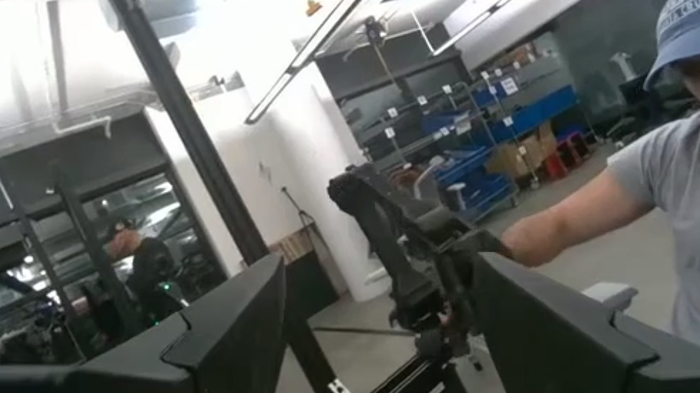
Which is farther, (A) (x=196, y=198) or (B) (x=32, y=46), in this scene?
(A) (x=196, y=198)

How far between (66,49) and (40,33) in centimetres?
21.8

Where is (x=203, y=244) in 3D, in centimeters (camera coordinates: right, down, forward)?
(-131.0, 42.6, 409.4)

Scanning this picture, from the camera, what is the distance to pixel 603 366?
0.063m

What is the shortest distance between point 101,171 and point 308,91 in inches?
79.05

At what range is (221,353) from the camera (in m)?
0.064

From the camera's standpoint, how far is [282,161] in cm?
457.8

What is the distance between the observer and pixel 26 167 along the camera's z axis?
3874 millimetres

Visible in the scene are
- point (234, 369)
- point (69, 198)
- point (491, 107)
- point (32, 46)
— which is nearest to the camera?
point (234, 369)

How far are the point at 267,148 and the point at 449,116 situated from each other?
6.402ft

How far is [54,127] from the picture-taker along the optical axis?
3.862 meters

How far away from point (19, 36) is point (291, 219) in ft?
8.486

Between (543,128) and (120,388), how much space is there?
5184mm

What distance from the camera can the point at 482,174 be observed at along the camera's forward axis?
4640 millimetres

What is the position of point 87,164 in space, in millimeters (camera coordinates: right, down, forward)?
(-2333, -284, 4047)

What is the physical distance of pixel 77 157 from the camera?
13.221ft

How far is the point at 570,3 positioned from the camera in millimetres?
4424

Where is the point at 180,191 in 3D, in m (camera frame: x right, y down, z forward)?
(-1.546, -0.045, 4.176)

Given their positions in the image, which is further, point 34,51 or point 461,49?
point 461,49

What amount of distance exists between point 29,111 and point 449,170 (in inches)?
143.81

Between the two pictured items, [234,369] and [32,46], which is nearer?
[234,369]

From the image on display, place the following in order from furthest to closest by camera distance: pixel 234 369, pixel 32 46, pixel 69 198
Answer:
1. pixel 32 46
2. pixel 69 198
3. pixel 234 369

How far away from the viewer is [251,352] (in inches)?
3.04
